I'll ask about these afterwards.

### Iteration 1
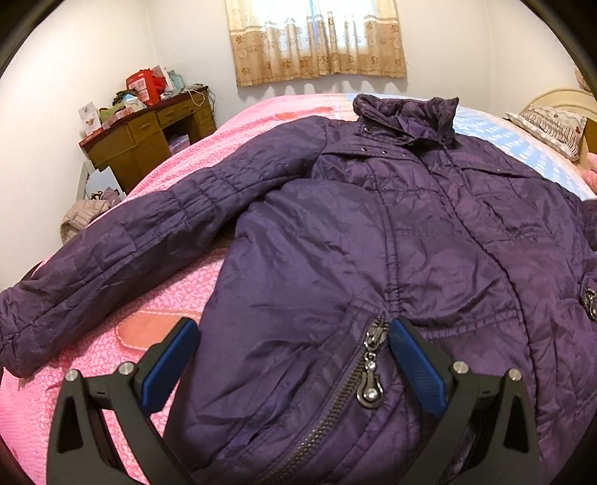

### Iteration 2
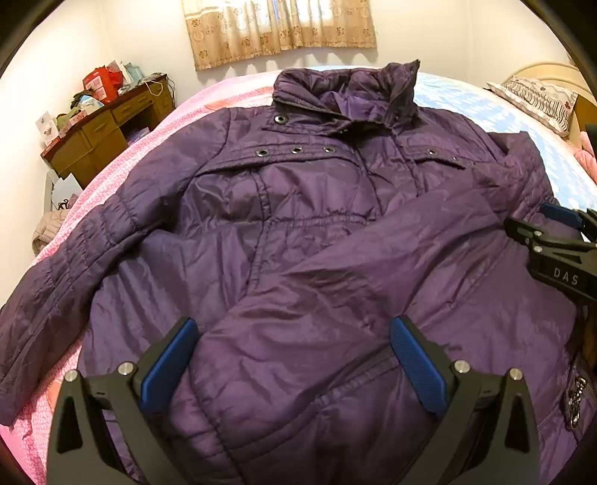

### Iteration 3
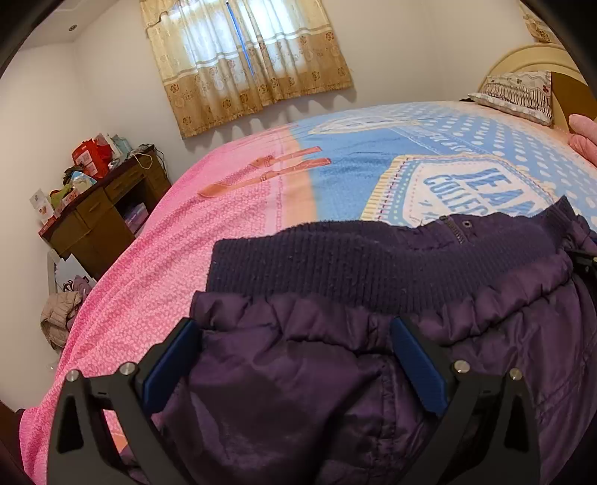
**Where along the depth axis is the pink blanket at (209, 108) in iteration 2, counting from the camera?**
~38.8 cm

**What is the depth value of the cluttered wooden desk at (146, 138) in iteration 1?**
~111.1 cm

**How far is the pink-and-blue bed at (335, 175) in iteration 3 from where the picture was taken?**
~36.9 cm

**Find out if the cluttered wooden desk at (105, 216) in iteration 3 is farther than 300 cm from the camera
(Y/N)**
N

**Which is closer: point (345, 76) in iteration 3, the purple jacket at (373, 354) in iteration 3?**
the purple jacket at (373, 354) in iteration 3

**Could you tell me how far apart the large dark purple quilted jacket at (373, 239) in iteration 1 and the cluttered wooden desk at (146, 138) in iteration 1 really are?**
~157.1 cm

